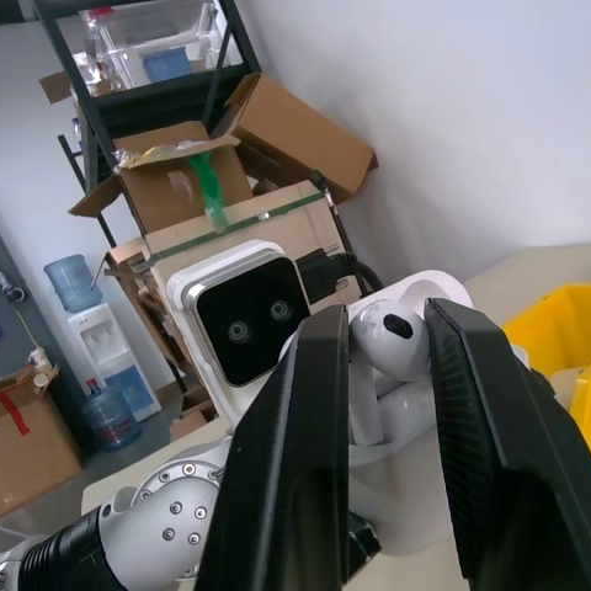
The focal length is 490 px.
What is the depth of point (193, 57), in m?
1.324
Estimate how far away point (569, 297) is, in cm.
44.8
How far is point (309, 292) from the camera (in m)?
0.214
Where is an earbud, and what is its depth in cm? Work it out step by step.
Location: (388, 340)
Edges: (373, 303), (415, 377)
Span in pixels = sqrt((415 - 373)^2 + (377 - 303)^2) = 85 px
Physical span ≈ 1.7 cm
Depth = focal length * physical span / span in pixels = 490 * 1.7 / 85 = 9.8 cm
